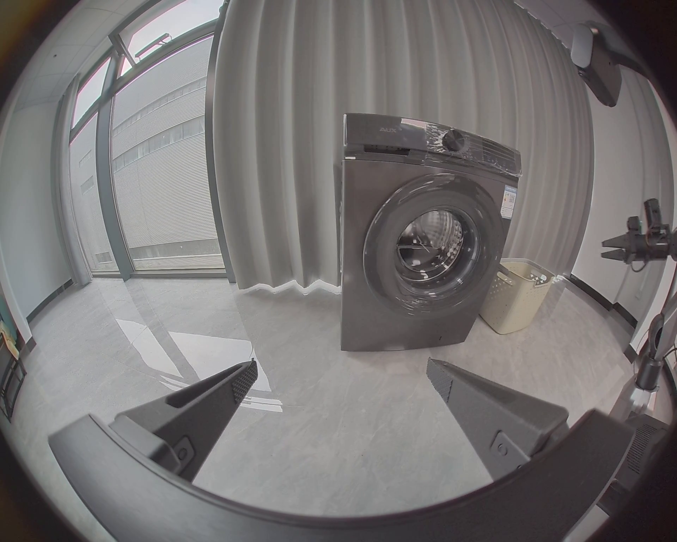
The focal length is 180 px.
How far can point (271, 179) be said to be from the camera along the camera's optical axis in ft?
2.96

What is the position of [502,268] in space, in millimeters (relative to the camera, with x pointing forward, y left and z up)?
(717, -821, 7)

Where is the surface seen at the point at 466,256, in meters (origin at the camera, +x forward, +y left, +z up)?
(0.554, -0.445, 0.049)

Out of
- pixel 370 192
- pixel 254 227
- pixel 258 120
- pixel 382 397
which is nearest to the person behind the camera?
pixel 370 192

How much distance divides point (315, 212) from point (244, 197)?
1.365ft

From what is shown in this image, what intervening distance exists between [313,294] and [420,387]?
2.612 ft

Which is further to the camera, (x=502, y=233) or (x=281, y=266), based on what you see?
(x=281, y=266)

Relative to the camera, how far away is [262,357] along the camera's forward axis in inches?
27.56

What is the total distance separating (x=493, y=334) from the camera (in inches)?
30.00

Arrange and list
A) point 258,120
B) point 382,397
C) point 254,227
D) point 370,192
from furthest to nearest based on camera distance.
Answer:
1. point 254,227
2. point 258,120
3. point 382,397
4. point 370,192

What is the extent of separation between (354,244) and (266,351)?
0.60 meters

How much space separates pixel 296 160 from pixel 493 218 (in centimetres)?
89.5

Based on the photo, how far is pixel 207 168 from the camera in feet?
3.03

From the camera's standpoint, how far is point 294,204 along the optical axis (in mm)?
936

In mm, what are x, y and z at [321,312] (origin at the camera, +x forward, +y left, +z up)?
(992, 94, -231)

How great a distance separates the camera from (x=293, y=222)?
3.280 ft

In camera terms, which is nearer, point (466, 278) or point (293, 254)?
point (466, 278)

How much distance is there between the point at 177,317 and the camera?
2.860 feet

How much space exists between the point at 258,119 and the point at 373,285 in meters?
0.98

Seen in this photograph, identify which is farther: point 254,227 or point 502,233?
point 254,227

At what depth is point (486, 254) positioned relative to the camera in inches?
20.79

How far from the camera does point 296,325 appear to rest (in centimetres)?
89.3

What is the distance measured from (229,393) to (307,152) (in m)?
1.04
